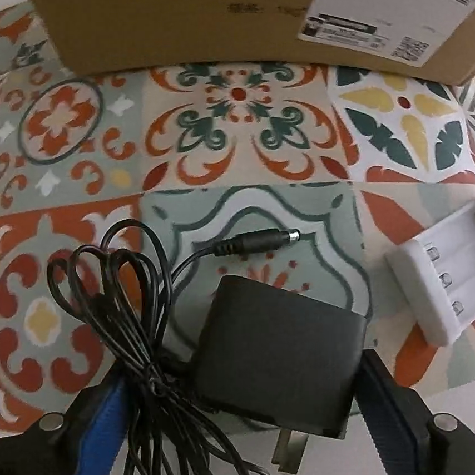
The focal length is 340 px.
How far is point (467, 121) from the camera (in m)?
0.163
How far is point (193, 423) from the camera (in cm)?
9.9
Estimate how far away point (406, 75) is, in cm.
16.5
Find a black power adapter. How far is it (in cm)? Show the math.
Location: (277, 356)
Endpoints: (260, 421), (299, 295)
Size in pixels = sqrt((299 - 260)^2 + (421 - 295)^2) = 132 px
Real size ≈ 4.1 cm
Distance = focal length * real size / size in pixels = 340 * 4.1 / 132 = 10.6 cm
